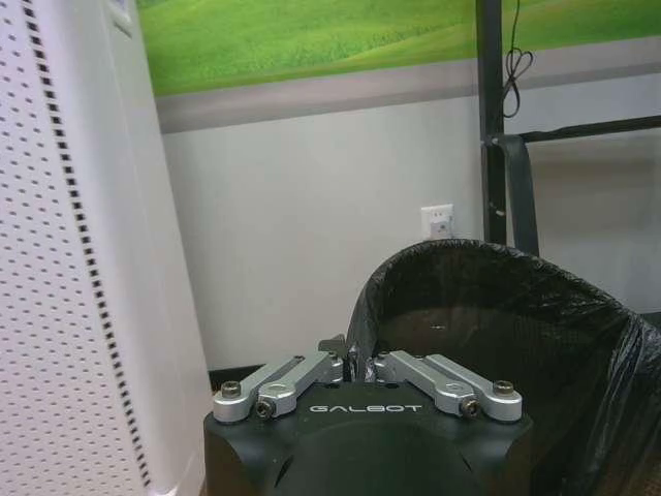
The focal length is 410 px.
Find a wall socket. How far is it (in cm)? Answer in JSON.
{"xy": [439, 216], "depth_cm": 103.9}
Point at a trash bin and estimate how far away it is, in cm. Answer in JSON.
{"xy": [503, 312], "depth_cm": 29.6}
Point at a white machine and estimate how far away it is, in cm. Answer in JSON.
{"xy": [106, 393], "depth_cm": 53.1}
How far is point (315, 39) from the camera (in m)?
0.94
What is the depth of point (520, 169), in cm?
78.4
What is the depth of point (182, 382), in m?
0.68
